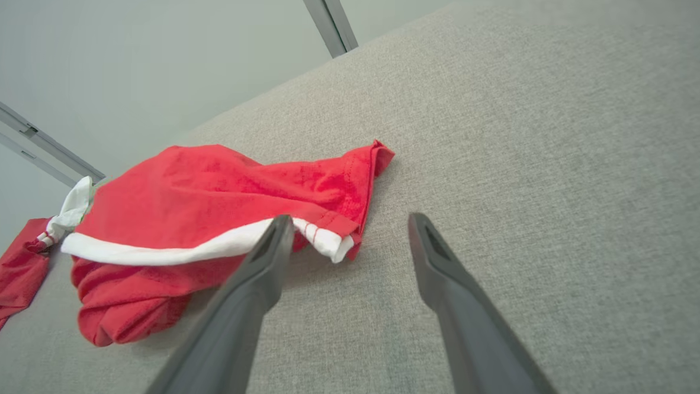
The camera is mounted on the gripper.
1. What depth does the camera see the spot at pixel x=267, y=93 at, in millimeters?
437
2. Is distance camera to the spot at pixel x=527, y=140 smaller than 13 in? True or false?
true
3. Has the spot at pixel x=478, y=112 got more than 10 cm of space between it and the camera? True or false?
true
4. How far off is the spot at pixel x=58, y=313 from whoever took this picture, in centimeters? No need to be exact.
30
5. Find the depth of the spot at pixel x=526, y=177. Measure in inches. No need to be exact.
7
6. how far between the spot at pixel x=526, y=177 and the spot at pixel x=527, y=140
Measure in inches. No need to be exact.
1
